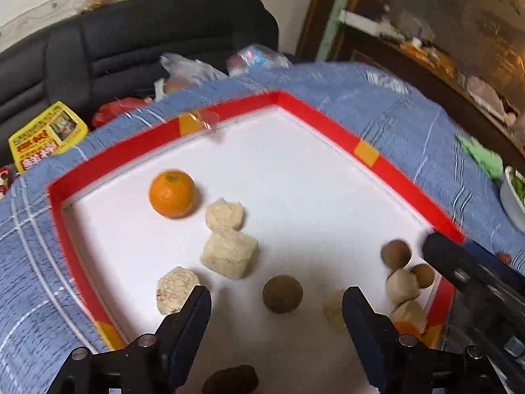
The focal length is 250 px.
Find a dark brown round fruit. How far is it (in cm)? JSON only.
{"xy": [282, 293], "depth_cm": 14.2}
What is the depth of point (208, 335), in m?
0.13
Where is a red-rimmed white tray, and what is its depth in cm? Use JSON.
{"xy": [367, 154], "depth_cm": 23.1}
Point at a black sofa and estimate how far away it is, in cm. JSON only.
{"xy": [111, 48], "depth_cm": 57.8}
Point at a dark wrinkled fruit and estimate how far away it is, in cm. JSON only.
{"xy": [231, 383], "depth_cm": 10.4}
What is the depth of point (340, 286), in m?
0.16
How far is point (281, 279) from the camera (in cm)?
14.8
